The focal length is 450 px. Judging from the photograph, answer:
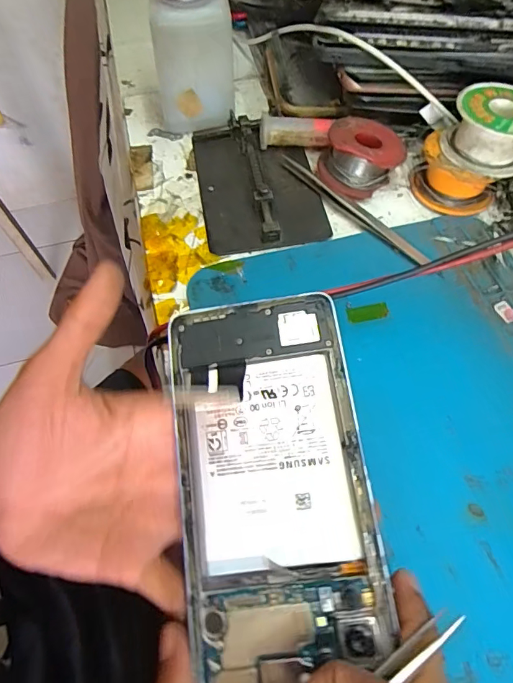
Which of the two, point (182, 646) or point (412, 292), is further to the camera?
point (412, 292)

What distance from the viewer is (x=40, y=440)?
19.1cm

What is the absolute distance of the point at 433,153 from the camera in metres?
0.282

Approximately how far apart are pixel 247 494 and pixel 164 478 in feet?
0.130

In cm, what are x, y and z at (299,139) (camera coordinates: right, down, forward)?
(3.1, -14.4, 31.5)

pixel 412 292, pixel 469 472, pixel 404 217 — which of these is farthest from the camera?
pixel 404 217

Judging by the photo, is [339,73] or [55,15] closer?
[339,73]

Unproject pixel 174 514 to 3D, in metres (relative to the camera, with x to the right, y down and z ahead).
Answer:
(-0.035, 0.072, 0.189)

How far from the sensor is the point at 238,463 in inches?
7.03

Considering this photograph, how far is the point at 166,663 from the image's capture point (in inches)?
6.27

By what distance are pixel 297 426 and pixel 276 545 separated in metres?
0.044

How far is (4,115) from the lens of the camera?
4.325ft

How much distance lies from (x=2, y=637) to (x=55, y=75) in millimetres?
1429

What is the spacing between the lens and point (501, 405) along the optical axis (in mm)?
234

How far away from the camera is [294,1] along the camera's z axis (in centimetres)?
36.8

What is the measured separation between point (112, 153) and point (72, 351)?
49.0 centimetres

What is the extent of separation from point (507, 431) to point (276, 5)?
0.378 metres

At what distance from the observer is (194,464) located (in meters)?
0.180

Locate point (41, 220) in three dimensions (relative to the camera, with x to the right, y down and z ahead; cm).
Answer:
(-78.9, -44.6, 160.2)

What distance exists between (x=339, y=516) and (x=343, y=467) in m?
0.018

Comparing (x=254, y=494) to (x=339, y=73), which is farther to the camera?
(x=339, y=73)

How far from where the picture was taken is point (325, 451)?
17.7 cm

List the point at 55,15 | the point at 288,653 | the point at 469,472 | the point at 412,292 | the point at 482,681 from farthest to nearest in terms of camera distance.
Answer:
1. the point at 55,15
2. the point at 412,292
3. the point at 469,472
4. the point at 482,681
5. the point at 288,653
